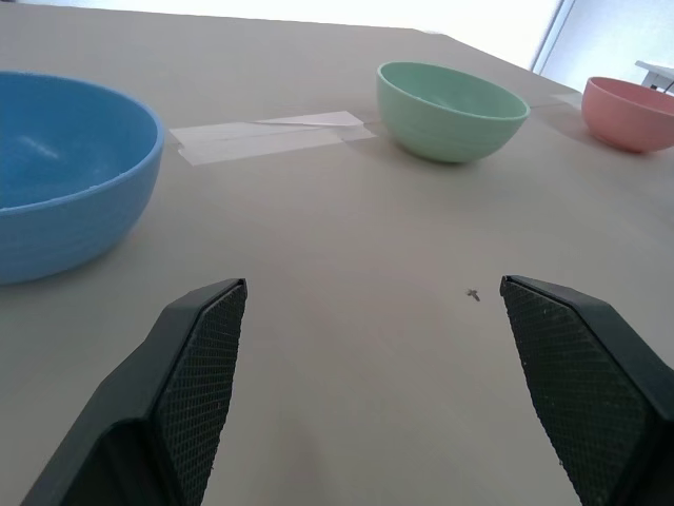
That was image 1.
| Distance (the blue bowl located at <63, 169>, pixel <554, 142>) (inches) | 19.7 |
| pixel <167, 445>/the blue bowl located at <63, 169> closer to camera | pixel <167, 445> |
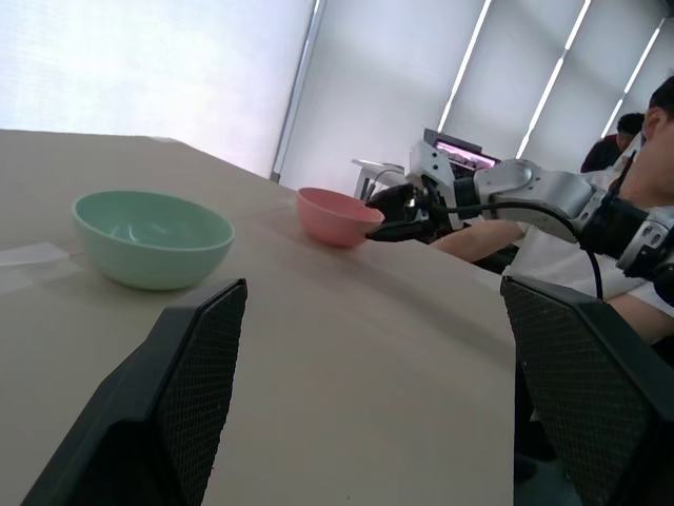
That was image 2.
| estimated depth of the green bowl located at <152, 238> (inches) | 16.9 |
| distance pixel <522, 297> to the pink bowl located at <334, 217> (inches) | 18.5 |
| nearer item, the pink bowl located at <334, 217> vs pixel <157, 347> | pixel <157, 347> |
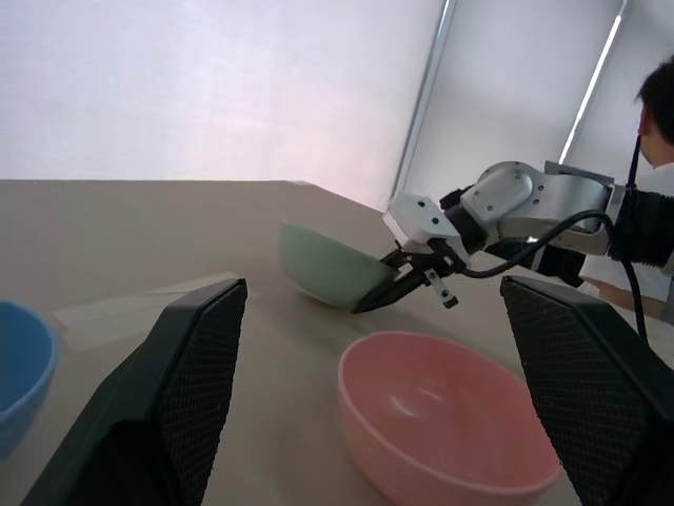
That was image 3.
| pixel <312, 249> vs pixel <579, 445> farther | pixel <312, 249> |
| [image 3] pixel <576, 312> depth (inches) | 2.9 |
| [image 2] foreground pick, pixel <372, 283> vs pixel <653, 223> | pixel <653, 223> |
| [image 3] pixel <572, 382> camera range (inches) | 2.9 |
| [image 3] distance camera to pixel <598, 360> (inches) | 2.6 |
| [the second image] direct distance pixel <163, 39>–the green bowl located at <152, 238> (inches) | 36.7 |
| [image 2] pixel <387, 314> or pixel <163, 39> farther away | pixel <163, 39> |
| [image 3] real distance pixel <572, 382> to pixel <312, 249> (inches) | 12.8 |
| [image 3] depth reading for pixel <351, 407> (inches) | 8.8 |
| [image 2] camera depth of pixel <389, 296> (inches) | 19.2 |
